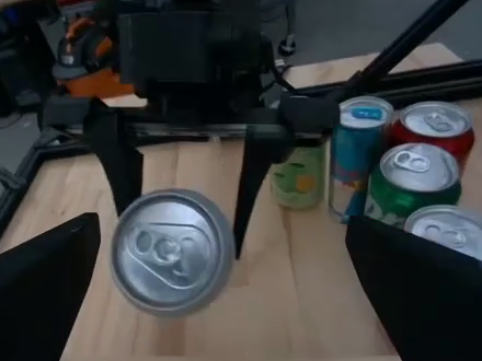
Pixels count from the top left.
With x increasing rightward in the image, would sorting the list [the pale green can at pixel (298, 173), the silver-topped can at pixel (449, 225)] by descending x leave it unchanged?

No

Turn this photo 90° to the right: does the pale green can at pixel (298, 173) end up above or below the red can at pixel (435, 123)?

Above

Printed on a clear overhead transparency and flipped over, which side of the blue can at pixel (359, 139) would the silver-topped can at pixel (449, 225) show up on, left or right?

Left

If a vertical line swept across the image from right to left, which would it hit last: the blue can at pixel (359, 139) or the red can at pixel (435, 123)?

The blue can

